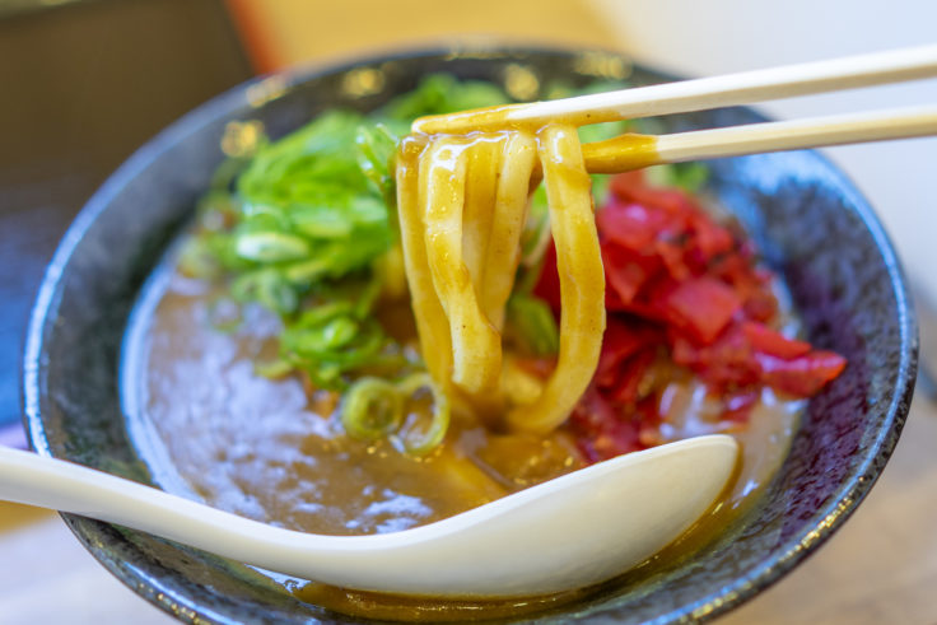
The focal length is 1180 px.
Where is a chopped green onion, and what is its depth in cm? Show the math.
Position in the image: (438, 414)
Opposite edges: (424, 372), (430, 451)
Apparent span = sqrt((430 - 424)**2 + (451 - 372)**2) = 79 px
True span ~ 1.7 cm
Depth = focal length * true span / apparent span = 1180 * 1.7 / 79 = 25.4 cm
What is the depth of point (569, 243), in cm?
22.1
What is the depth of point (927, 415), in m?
0.276
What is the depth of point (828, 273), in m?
0.269
